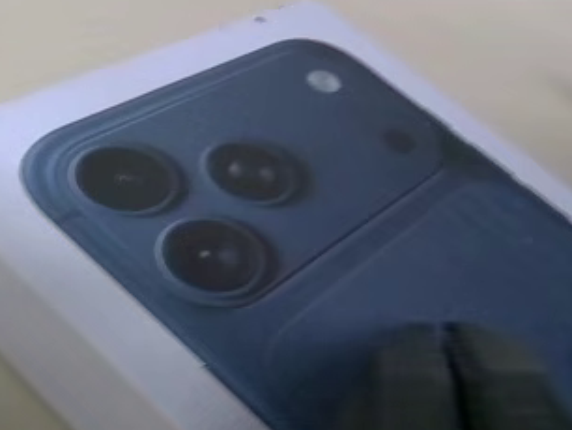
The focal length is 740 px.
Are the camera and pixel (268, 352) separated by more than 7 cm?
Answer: Yes
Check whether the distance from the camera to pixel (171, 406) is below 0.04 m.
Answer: No
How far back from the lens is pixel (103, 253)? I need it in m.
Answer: I'd say 0.107 m.
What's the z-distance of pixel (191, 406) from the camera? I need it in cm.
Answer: 9.2 cm from the camera.
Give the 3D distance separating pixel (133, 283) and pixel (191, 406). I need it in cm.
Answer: Estimated: 2.1 cm.
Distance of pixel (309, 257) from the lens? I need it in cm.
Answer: The camera is 11.4 cm from pixel (309, 257).
